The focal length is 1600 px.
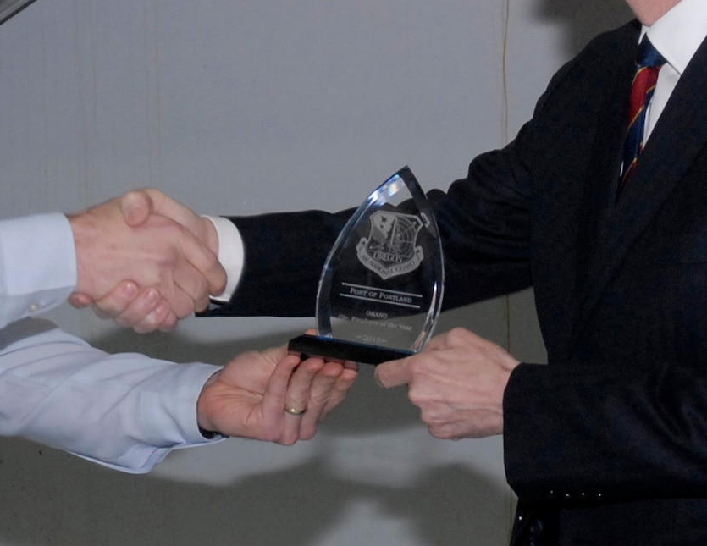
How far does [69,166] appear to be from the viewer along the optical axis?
3395 mm

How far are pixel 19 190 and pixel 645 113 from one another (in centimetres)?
181

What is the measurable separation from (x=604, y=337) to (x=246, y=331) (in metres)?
1.57

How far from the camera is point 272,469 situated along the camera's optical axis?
3.35m

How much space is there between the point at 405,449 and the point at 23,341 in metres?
1.16

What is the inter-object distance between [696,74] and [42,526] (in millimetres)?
2039

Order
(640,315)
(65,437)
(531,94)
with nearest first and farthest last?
1. (640,315)
2. (65,437)
3. (531,94)

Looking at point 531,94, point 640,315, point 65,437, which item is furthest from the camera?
point 531,94

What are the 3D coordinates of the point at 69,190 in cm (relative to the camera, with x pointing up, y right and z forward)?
(18, -61, 339)

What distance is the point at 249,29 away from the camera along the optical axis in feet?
10.9

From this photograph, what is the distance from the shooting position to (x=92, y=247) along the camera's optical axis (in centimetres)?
198

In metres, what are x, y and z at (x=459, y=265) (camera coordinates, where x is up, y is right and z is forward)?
(0.01, 0.16, 2.42)

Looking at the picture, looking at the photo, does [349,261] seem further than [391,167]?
No

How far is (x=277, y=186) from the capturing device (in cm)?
331

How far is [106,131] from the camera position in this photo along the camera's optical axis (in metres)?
3.38

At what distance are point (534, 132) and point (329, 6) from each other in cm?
112

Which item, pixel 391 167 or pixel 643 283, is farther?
pixel 391 167

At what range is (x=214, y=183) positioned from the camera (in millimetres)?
3337

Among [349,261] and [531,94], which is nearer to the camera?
[349,261]

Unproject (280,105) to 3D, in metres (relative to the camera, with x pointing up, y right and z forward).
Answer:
(0.35, -0.15, 3.30)

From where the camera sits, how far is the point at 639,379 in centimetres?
178

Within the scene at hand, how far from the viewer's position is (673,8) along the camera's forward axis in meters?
1.98

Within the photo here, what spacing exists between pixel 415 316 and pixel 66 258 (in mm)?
466
